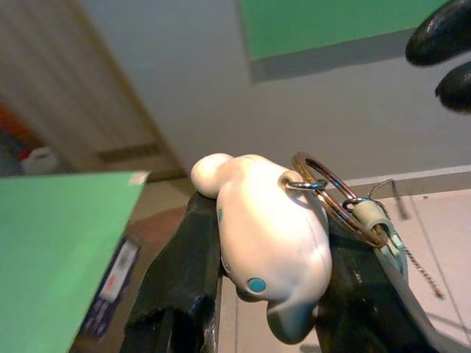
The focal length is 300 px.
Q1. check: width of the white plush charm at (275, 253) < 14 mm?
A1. No

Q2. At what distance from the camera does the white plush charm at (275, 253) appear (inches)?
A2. About 2.4 in

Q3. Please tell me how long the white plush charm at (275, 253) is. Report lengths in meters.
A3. About 0.044 m

